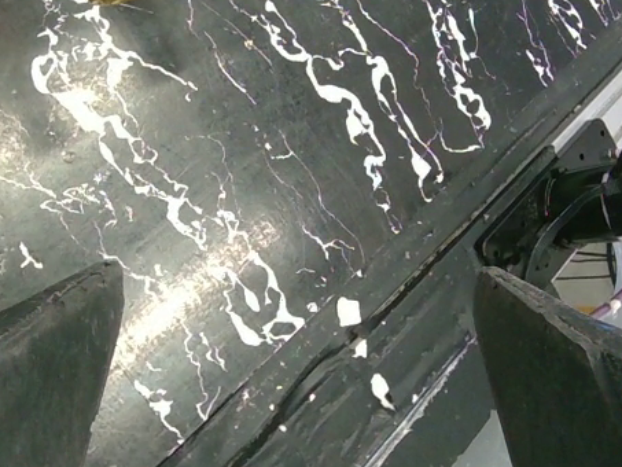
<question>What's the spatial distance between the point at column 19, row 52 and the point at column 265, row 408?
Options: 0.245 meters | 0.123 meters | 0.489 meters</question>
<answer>0.245 meters</answer>
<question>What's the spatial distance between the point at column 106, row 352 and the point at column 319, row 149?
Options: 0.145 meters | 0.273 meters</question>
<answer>0.273 meters</answer>
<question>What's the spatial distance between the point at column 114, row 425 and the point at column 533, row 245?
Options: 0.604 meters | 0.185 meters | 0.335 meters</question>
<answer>0.335 meters</answer>
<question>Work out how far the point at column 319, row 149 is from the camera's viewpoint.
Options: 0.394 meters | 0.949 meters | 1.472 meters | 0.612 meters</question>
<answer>0.394 meters</answer>
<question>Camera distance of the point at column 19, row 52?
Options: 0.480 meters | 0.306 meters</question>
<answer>0.306 meters</answer>
